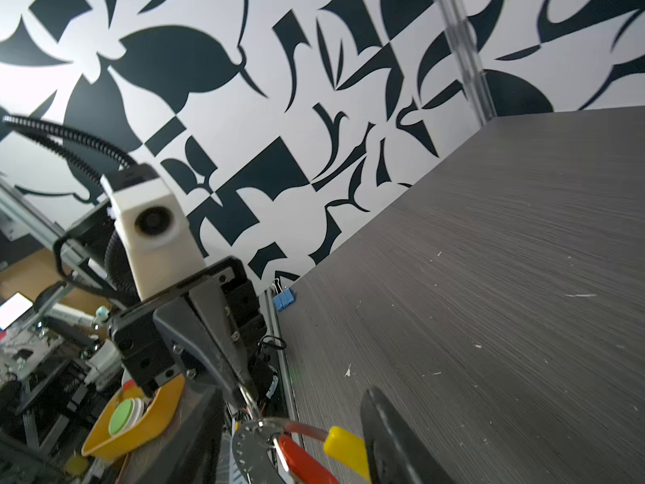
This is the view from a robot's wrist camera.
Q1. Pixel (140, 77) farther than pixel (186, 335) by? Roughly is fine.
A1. 38 centimeters

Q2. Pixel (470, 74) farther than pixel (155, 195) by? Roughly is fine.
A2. 58 centimeters

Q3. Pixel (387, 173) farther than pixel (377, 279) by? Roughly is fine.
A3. 23 centimeters

